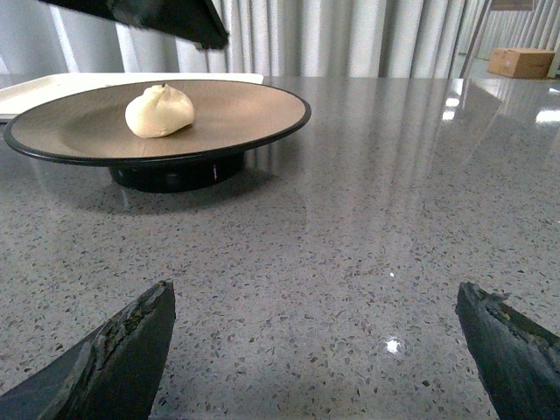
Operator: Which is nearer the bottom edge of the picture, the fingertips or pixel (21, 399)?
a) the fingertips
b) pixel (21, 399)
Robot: b
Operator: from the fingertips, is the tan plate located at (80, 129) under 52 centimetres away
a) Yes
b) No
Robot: a
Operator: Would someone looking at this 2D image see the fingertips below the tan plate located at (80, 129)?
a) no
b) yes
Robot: b
